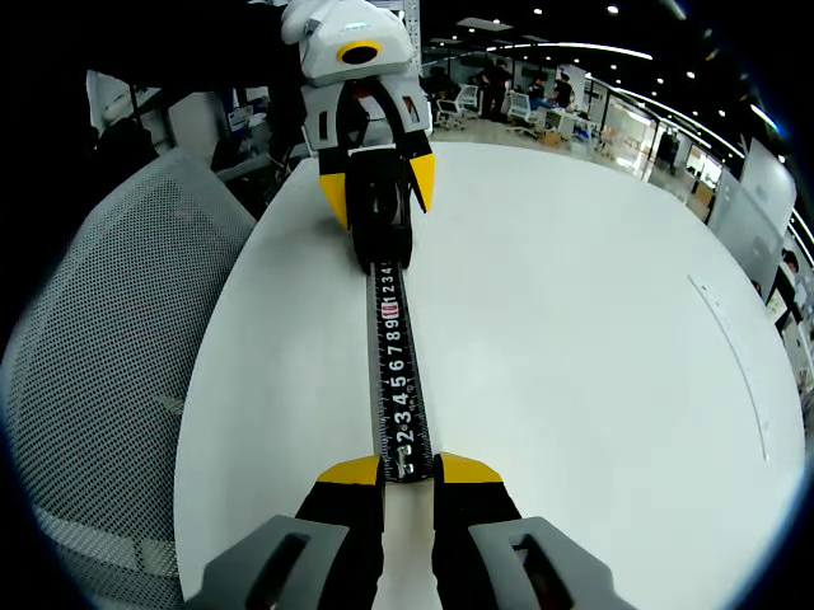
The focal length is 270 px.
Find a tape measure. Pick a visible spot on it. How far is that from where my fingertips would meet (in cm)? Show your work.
Where the fingertips would meet: pixel (418, 445), depth ≈ 12.5 cm
Tape measure: pixel (405, 447), depth ≈ 11.8 cm
Forward = object depth − fingertip depth = 11.8 − 12.5 = -0.7 cm
Right of the fingertips ≈ -0.6 cm
Down from the fingertips ≈ -0.3 cm
Total distance = √(forward² + right² + down²) = √((-0.7)² + (-0.6)² + (-0.3)²) = 1.0 cm
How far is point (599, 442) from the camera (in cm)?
12.4
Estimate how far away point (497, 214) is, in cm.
26.5
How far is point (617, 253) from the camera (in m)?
0.233
